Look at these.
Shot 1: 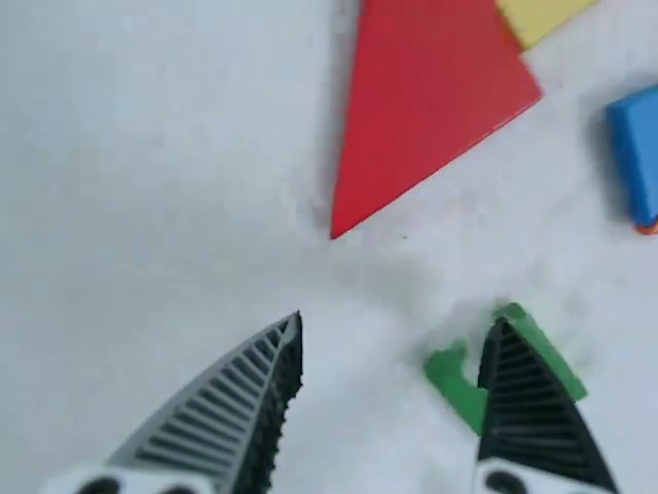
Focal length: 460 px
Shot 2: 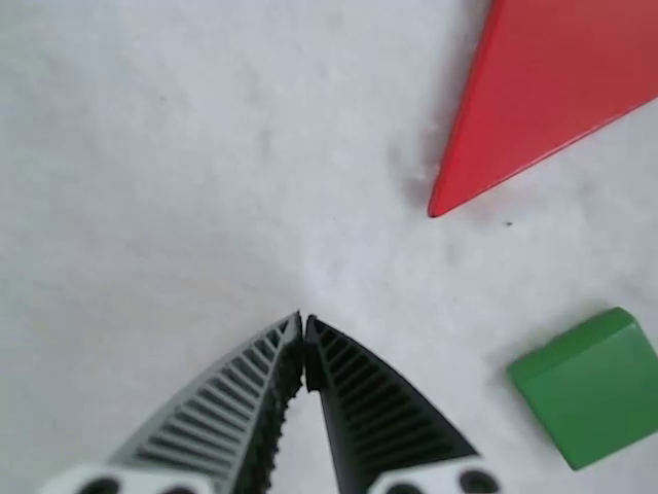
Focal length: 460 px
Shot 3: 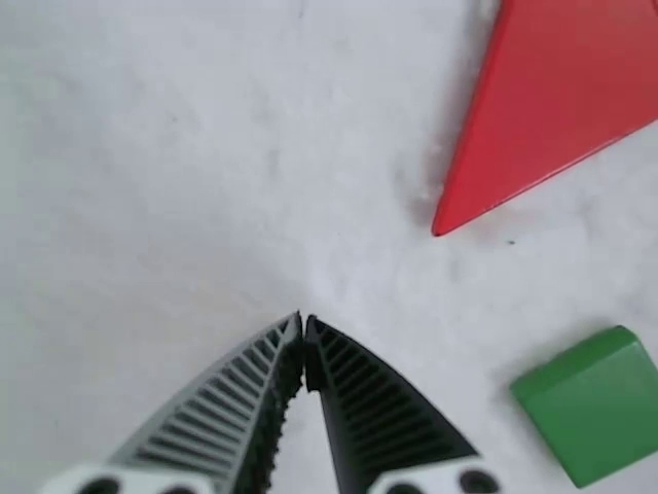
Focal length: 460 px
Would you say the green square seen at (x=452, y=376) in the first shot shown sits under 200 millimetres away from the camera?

Yes.

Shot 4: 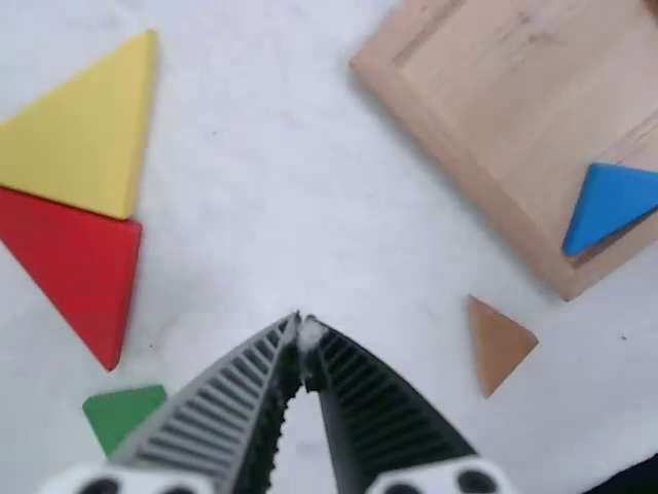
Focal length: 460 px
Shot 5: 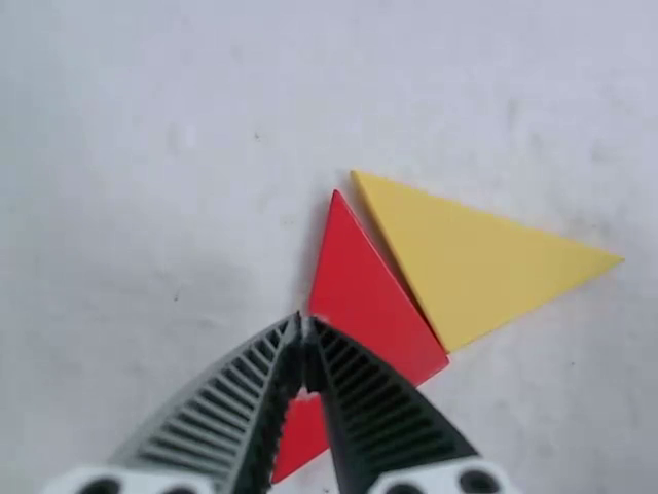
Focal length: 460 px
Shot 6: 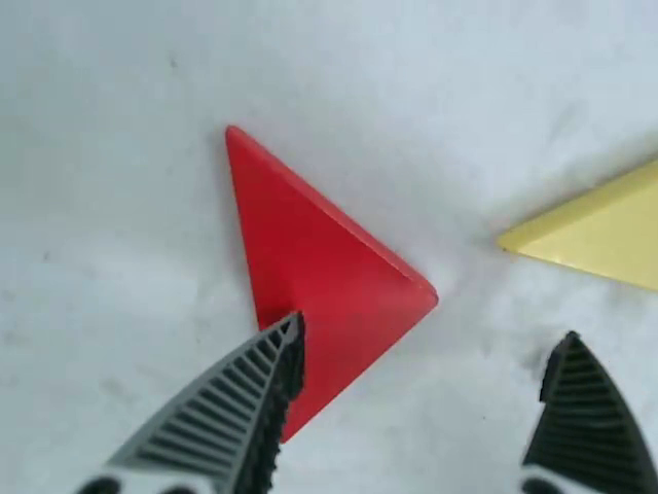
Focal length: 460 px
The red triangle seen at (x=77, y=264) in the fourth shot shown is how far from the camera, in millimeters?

176 millimetres.

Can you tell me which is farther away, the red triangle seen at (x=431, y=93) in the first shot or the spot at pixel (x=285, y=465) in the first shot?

The spot at pixel (x=285, y=465) in the first shot.

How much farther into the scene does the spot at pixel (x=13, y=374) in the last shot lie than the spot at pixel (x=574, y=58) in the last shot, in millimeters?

38 millimetres.

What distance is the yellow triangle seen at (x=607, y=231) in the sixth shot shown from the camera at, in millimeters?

115 millimetres.

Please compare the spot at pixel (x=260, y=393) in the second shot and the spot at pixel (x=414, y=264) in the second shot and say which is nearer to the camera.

The spot at pixel (x=260, y=393) in the second shot.

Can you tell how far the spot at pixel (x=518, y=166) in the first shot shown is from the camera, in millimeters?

130 millimetres.

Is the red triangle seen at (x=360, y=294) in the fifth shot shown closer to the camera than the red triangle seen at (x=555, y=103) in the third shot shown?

No.

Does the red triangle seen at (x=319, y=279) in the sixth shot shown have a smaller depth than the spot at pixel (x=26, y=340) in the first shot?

Yes.

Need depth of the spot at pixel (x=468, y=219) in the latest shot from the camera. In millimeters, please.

121 millimetres.

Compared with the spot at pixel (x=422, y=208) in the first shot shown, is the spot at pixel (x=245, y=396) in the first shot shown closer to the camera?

Yes.

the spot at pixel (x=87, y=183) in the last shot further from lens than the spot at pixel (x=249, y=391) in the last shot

Yes.

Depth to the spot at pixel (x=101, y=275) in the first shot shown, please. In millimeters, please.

144 millimetres.

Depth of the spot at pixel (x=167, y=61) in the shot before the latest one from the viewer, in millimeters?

162 millimetres.

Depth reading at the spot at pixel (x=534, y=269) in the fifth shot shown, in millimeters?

150 millimetres.

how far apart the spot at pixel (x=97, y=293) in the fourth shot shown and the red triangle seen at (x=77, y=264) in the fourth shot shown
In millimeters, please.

14 millimetres.

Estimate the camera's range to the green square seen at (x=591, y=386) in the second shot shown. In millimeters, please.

121 millimetres.

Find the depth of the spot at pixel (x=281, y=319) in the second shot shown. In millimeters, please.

125 millimetres.

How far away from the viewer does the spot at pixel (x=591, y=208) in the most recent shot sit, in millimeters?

114 millimetres.

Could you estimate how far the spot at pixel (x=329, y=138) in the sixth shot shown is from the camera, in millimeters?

112 millimetres.

